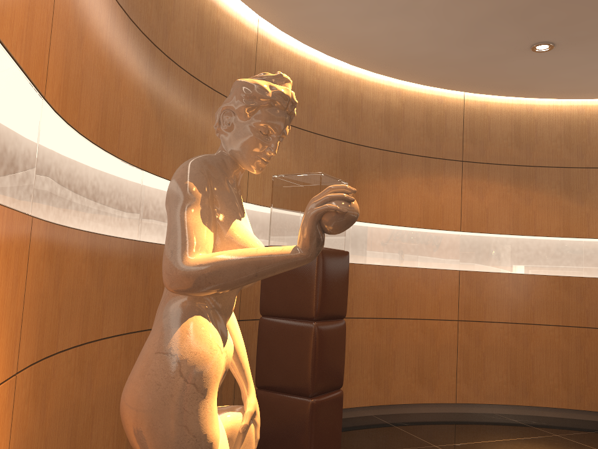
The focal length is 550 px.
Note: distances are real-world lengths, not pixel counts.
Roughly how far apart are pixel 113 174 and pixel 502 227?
14.1 feet

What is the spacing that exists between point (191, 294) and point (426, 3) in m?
3.49

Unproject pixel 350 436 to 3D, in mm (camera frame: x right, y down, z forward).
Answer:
(424, 1757, 4574)

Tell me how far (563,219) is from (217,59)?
13.0ft

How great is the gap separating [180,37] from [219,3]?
653 millimetres

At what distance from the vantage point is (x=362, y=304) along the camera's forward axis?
529 cm

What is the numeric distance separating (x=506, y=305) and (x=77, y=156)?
15.5 ft

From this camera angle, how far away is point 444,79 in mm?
5450

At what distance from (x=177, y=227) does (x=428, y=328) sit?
4.73 metres

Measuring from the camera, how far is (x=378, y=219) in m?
5.44

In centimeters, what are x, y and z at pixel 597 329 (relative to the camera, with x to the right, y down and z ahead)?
(305, 107, 561)

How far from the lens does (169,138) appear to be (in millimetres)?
3461

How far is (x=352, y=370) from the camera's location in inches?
204

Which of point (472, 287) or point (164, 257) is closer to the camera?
point (164, 257)

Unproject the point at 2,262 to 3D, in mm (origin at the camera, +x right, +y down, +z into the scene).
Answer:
(-835, 106, 1570)

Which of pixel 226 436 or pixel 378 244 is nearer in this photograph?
pixel 226 436

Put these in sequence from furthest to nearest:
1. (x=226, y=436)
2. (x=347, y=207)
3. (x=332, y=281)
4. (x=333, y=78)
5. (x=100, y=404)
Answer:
(x=333, y=78) → (x=332, y=281) → (x=100, y=404) → (x=226, y=436) → (x=347, y=207)

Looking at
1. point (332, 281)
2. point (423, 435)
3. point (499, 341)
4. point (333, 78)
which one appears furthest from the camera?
point (499, 341)

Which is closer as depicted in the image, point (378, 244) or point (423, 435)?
point (423, 435)

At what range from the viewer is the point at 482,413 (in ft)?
18.5

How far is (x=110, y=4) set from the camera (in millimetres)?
2646

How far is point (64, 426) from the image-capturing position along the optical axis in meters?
2.39

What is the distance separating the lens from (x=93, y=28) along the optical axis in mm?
2456
